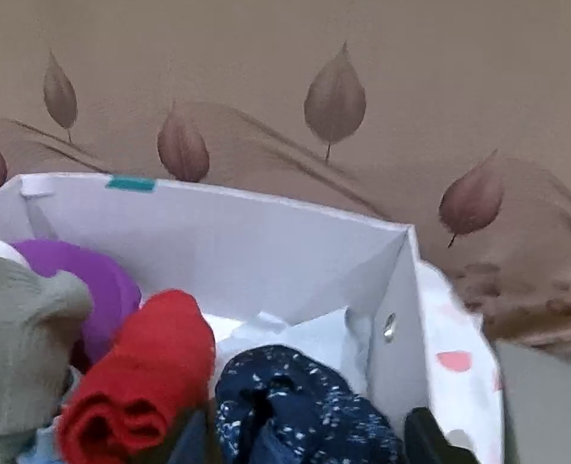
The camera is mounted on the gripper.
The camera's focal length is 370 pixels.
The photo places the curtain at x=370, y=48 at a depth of 266 mm.
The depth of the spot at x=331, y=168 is 354 mm.
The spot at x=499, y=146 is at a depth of 279 mm.
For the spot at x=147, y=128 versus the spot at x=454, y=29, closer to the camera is the spot at x=454, y=29.
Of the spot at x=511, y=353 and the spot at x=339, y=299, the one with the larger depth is the spot at x=511, y=353.
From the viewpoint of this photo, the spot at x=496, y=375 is 293 mm away.
